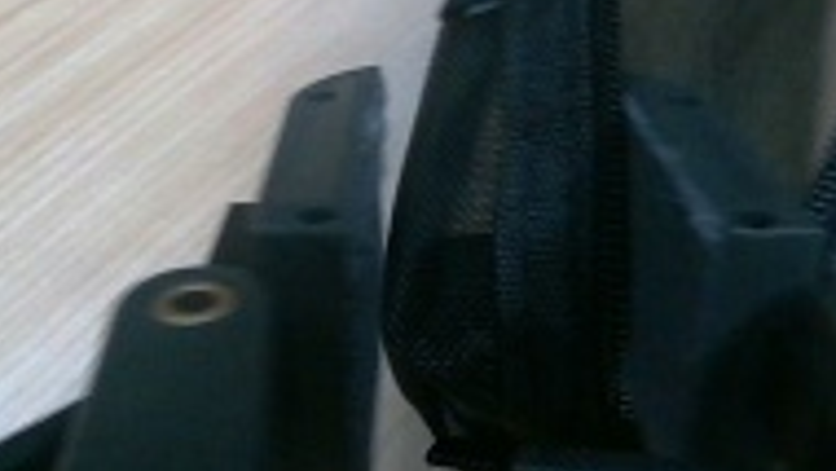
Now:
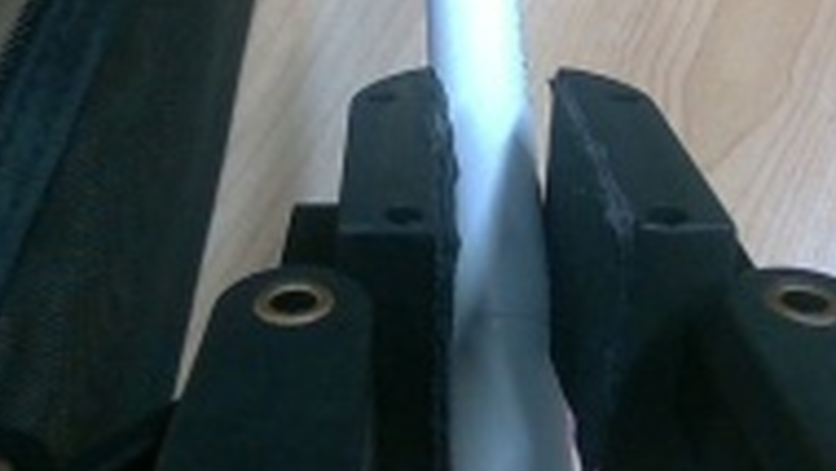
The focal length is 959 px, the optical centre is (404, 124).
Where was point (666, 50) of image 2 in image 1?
out of view
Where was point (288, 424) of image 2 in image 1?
on the gripper
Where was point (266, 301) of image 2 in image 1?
on the gripper
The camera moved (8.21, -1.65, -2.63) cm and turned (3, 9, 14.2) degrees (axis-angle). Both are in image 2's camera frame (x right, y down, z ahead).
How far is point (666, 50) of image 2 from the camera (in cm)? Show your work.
Match in image 1: out of view, so can't triangulate
Depth ≈ 22.7 cm
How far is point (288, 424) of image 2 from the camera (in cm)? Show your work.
Match in image 1: it moves with the camera, so can't triangulate
Depth ≈ 6.1 cm
